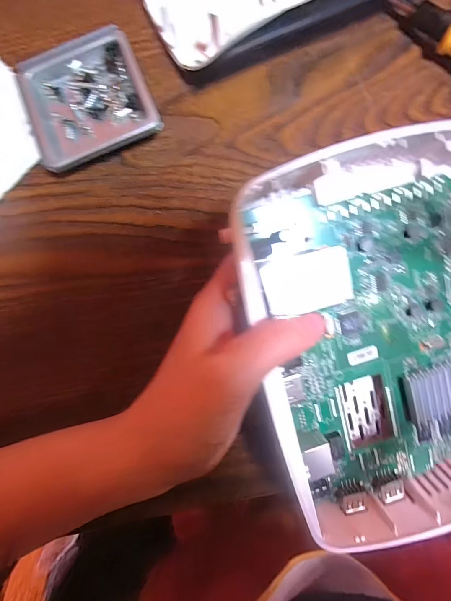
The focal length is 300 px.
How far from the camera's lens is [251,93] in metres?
0.186

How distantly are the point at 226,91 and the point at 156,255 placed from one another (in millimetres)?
109

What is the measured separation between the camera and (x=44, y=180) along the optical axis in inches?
7.42

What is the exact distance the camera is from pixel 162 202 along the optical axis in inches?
7.34

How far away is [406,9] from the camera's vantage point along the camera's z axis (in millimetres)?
177

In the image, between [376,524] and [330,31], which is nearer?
[376,524]

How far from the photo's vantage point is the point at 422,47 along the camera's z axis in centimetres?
18.4

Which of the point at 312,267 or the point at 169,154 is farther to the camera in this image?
the point at 169,154

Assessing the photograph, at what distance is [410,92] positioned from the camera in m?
0.185

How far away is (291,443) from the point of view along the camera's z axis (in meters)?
0.138

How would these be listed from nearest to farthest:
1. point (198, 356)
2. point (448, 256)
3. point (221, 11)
point (198, 356) < point (448, 256) < point (221, 11)

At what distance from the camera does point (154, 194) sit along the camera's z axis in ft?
0.612

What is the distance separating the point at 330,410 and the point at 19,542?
156mm

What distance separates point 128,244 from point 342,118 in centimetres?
15.2

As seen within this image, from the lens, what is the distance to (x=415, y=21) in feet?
0.595

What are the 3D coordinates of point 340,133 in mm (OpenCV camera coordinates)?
(70, -101, 185)

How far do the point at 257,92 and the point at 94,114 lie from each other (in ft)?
0.322

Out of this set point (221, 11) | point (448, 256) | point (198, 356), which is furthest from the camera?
point (221, 11)

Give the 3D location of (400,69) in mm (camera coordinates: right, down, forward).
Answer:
(106, -140, 185)

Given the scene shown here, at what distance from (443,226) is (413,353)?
2.59 inches

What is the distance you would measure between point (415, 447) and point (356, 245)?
119 mm

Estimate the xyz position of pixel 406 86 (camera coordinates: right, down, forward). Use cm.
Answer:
(11.0, -13.0, 18.5)
